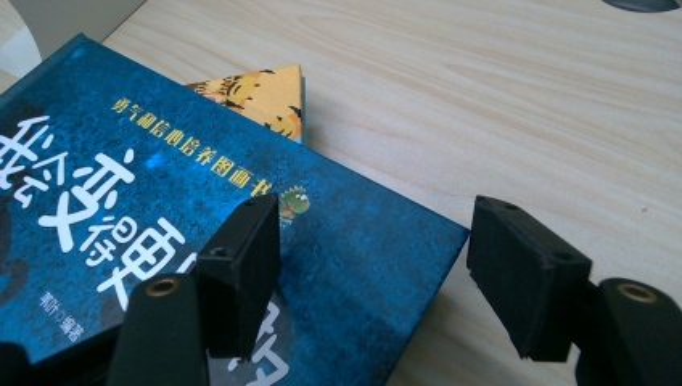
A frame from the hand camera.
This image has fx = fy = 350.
the orange-covered book near (x=259, y=95) distance from lens: 15.3 cm
straight-line distance the orange-covered book near (x=259, y=95) to pixel (x=299, y=92): 1.8 cm
camera distance pixel (x=309, y=86) minus pixel (x=49, y=317): 9.0 cm
pixel (x=568, y=171) camera distance: 14.2 cm
pixel (x=169, y=222) depth from viewpoint: 11.2 cm
distance camera to pixel (x=299, y=92): 15.0 cm
